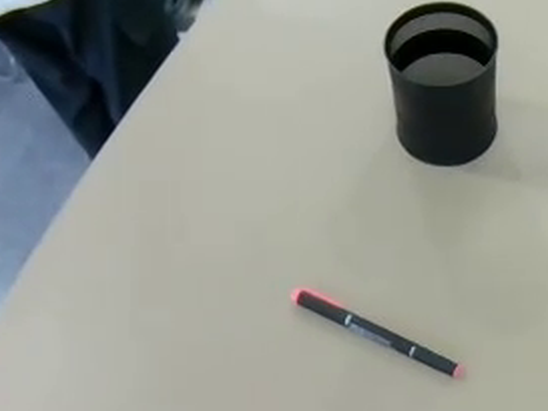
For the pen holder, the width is 7.4 centimeters.
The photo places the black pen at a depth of 53.2 centimeters.
